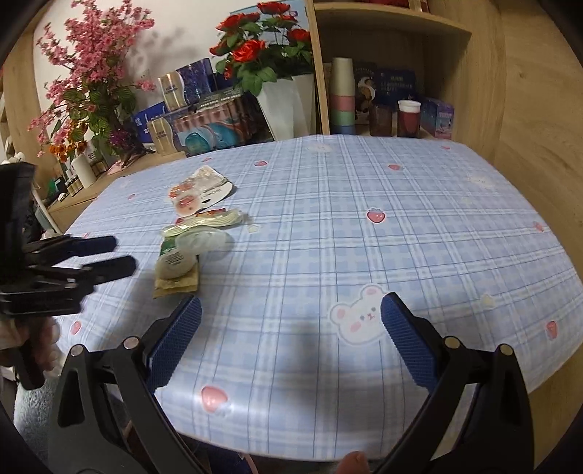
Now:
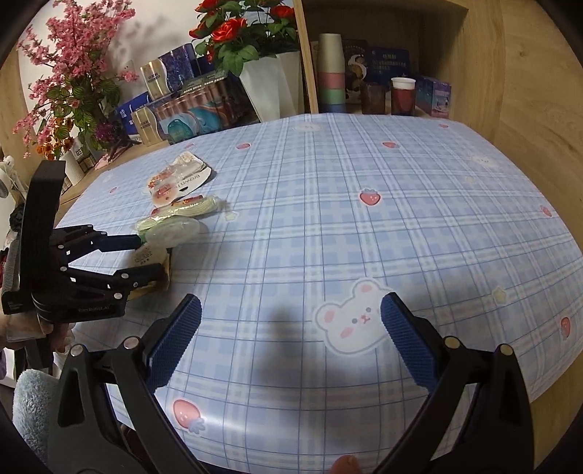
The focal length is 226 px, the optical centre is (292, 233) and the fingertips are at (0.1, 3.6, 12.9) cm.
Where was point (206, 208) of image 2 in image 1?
[231, 220]
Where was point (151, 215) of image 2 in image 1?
[176, 223]
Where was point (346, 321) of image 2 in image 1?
[355, 318]
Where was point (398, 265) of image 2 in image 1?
[398, 273]
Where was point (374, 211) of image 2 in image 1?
[379, 228]
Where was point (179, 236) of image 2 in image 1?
[206, 244]
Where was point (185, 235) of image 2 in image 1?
[212, 243]
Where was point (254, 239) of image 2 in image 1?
[276, 249]
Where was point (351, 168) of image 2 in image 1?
[360, 189]
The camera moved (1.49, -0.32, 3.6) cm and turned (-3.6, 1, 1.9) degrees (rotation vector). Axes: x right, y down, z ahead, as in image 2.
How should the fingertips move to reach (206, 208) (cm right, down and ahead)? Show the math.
In image 1: (231, 220)
Lens distortion: too large to triangulate
Depth by eye ≈ 25.3 cm
Right of the camera ≈ -10.2 cm
Down from the camera ≈ -3.0 cm
Offset = (right, down, depth) - fingertips = (-10.2, -3.0, 25.3) - (0.1, 3.6, 12.9) = (-10.3, -6.6, 12.4) cm
Between the fingers? no
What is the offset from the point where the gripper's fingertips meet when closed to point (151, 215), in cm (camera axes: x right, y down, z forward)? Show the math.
In image 1: (176, 223)
Lens distortion: too large to triangulate
Depth by eye ≈ 27.2 cm
Right of the camera ≈ -19.8 cm
Down from the camera ≈ -2.6 cm
Offset = (right, down, depth) - fingertips = (-19.8, -2.6, 27.2) - (0.1, 3.6, 12.9) = (-19.9, -6.2, 14.3) cm
Between the fingers? no
